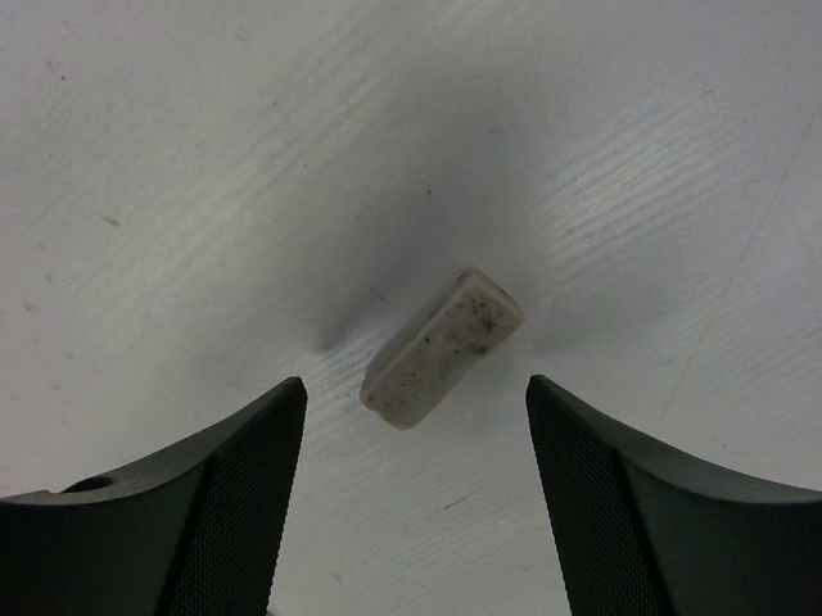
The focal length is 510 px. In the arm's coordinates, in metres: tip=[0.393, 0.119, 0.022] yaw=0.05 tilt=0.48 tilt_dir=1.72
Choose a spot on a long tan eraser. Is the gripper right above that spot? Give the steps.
Long tan eraser: pixel (466, 321)
Going straight down, the gripper lands at: (417, 371)
Offset right in the image ≈ 0.015 m
Offset up in the image ≈ 0.016 m
Image right, in the arm's axes = (cos(yaw), sin(yaw)) = (cos(0.05), sin(0.05)) = (0.999, 0.050)
Image up, in the arm's axes = (-sin(yaw), cos(yaw)) = (-0.050, 0.999)
Move = offset right × image right + offset up × image up = 0.015 × (0.999, 0.050) + 0.016 × (-0.050, 0.999) = (0.014, 0.017) m
Goal = tip + move = (0.393, 0.119) + (0.014, 0.017) = (0.407, 0.136) m
Distance to move = √(0.014² + 0.017²) = 0.022 m
Lined up (within 0.02 m)? 0.022 ≥ 0.02, so no
